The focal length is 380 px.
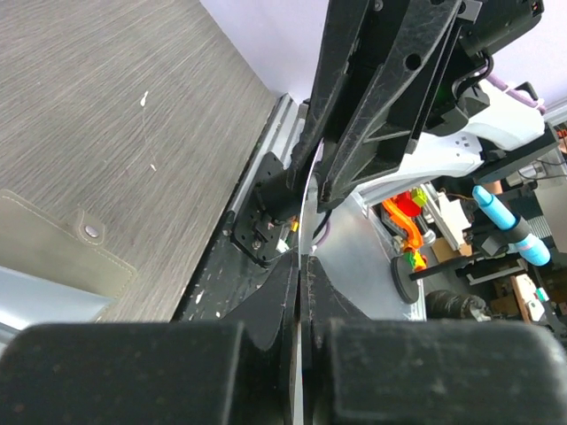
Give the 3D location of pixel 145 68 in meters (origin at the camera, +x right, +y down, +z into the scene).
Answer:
(-0.165, -0.173, 0.468)

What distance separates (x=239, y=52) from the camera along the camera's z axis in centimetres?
68.0

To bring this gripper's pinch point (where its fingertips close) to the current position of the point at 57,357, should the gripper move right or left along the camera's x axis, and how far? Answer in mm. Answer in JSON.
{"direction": "left", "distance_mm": 24}

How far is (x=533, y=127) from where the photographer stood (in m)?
0.452

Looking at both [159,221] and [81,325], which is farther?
[159,221]

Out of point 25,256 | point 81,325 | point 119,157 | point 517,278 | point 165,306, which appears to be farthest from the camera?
point 517,278

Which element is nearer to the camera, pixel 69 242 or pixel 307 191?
pixel 307 191

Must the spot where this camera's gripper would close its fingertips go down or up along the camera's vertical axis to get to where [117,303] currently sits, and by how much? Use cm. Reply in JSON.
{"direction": "down", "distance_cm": 5.7}

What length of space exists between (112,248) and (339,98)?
250 mm

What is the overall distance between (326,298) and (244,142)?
50.4 cm

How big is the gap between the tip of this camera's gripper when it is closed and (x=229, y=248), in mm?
319

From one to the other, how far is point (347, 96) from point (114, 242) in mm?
250

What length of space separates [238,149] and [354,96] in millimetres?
375

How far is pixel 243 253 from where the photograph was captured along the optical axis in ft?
1.560

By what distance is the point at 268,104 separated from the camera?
69.1 cm

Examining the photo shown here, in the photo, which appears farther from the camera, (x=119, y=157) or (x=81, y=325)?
(x=119, y=157)

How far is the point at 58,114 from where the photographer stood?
35.2 centimetres

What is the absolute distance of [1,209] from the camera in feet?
0.801

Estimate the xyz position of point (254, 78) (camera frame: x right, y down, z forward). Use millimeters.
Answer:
(-51, -239, 686)

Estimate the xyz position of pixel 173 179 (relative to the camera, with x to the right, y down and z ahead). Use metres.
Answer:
(-0.122, -0.037, 0.433)

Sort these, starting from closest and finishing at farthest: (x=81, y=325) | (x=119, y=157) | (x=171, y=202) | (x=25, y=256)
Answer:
(x=81, y=325)
(x=25, y=256)
(x=119, y=157)
(x=171, y=202)

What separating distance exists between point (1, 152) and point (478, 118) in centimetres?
43.0

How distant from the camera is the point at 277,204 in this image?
515 mm

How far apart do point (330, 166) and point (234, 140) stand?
40.6cm

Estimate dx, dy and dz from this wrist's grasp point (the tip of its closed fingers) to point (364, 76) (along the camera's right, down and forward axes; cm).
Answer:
(3.8, -9.0, 4.9)

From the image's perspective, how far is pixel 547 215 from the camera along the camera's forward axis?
37.54 inches

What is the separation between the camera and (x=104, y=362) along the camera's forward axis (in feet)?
0.105
